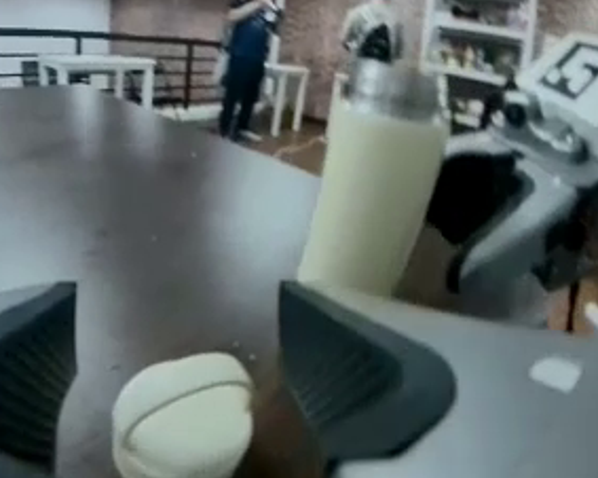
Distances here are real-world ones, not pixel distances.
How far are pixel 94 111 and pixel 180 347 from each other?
0.616 m

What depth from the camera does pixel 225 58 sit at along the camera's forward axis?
2.503 meters

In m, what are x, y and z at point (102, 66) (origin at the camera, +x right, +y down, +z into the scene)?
(-1.335, -1.183, 1.706)

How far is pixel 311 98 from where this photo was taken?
13.485ft

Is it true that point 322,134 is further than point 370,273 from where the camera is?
Yes

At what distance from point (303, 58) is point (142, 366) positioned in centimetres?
450.1

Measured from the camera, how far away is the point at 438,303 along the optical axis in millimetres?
304

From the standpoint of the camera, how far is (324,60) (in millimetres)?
3818

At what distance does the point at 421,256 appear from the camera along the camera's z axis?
35.9cm

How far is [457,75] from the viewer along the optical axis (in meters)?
2.911

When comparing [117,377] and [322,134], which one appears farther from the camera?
[322,134]

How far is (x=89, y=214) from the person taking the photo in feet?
0.856

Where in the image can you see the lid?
(180,426)

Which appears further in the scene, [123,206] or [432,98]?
[123,206]

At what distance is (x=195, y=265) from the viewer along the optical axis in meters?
0.255

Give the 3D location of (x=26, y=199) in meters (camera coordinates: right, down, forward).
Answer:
(-0.265, -0.022, 0.241)

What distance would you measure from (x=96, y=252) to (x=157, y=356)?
107mm

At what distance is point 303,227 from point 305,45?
4.289 m
